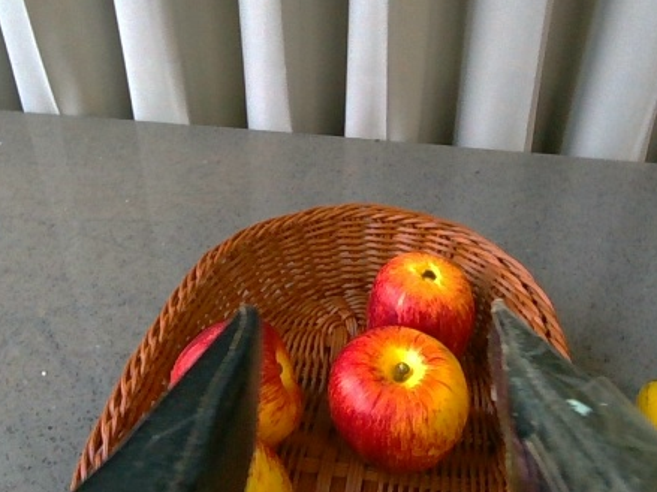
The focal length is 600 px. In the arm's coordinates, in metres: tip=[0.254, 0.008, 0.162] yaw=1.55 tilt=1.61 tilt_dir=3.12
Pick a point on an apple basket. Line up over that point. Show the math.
Apple basket: pixel (306, 266)
Going straight down, the gripper lands: below the picture
Error right in the picture: about -0.011 m
Error up in the picture: about 0.299 m
Picture right, in the arm's axes = (cos(yaw), sin(yaw)) = (cos(1.55), sin(1.55)) = (0.021, 1.000)
Picture up, in the arm's axes = (-sin(yaw), cos(yaw)) = (-1.000, 0.021)
Move = error right * picture right + error up * picture up = -0.011 * (0.021, 1.000) + 0.299 * (-1.000, 0.021) = (-0.299, -0.005) m
New position = tip + move = (0.254, 0.008) + (-0.299, -0.005) = (-0.045, 0.003) m
Length of the move = sqrt((-0.299)^2 + (-0.005)^2) = 0.299 m
Already lined up (within 0.02 m)? 0.299 >= 0.02, so no
